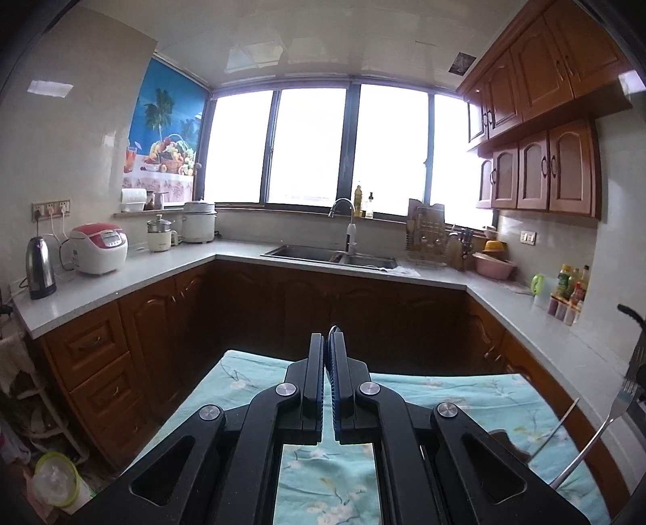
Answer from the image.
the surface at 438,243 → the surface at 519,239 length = 0.6 m
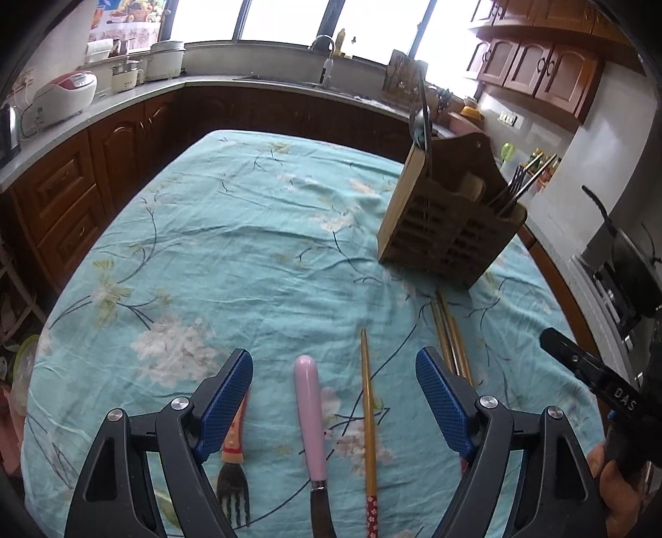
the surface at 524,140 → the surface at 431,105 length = 0.8 m
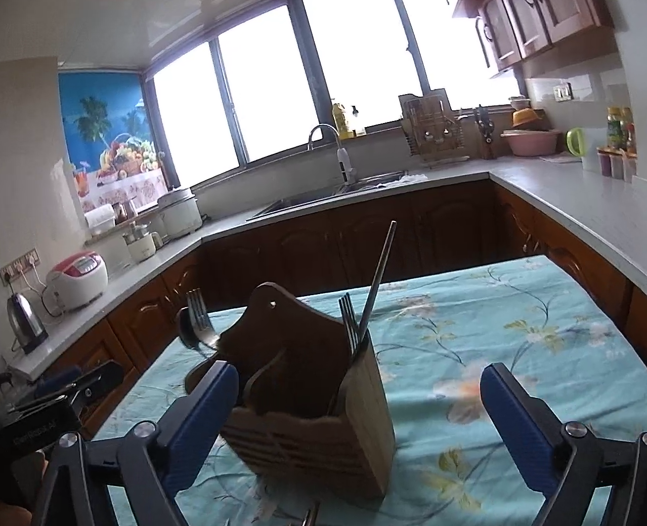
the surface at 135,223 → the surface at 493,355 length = 1.9 m
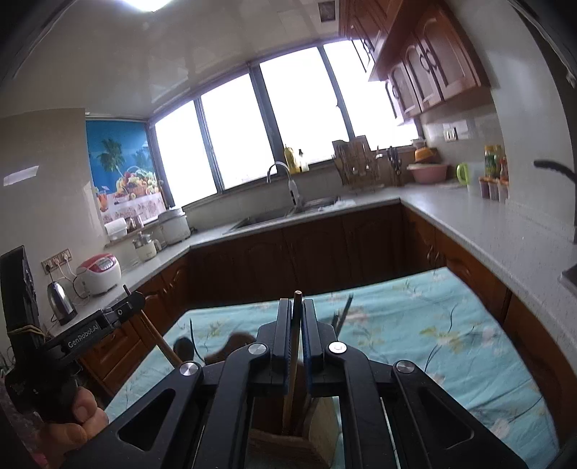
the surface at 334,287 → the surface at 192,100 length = 2.1 m
